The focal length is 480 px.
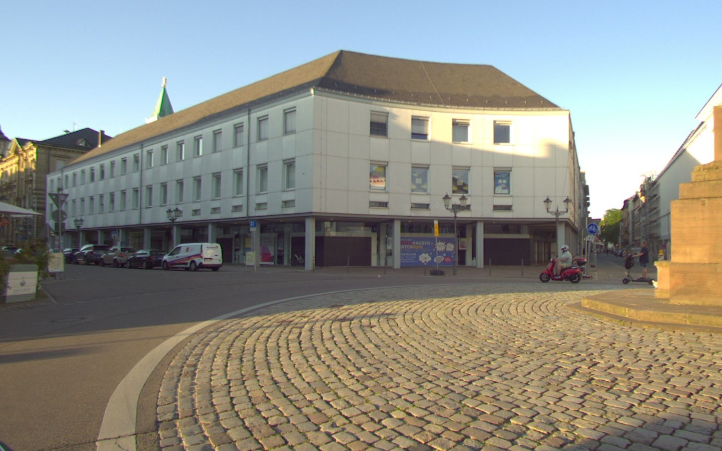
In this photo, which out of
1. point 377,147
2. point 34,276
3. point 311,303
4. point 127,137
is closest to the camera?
point 311,303

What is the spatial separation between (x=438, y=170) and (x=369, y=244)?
7.45 m

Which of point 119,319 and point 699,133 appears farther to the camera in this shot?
point 699,133

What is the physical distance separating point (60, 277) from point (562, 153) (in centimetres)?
3209

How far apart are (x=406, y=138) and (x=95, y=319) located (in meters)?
26.9

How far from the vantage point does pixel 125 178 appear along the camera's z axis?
2078 inches

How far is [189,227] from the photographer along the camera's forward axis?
46327 mm

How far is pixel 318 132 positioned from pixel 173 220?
789 inches

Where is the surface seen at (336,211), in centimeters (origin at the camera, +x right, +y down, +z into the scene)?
(-157, -93, 3212)

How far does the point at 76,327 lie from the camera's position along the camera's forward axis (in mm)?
9053

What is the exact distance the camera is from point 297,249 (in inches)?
1464

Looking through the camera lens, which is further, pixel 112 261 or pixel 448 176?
pixel 112 261

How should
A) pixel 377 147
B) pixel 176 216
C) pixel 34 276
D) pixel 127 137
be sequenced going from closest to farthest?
pixel 34 276, pixel 377 147, pixel 176 216, pixel 127 137

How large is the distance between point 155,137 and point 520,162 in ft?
126

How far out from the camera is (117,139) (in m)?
72.7

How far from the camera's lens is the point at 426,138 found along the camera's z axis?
34.9 m

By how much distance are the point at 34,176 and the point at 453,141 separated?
2840 inches

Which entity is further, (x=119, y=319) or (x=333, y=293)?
(x=333, y=293)

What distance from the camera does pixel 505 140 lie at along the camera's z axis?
38.7 meters

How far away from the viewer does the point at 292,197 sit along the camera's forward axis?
108 ft

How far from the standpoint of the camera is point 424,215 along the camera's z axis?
34.4m

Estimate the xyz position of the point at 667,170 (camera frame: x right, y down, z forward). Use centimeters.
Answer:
(4349, -759, 6519)

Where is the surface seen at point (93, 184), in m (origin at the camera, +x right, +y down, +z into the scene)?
(-31.83, -4.77, 59.60)
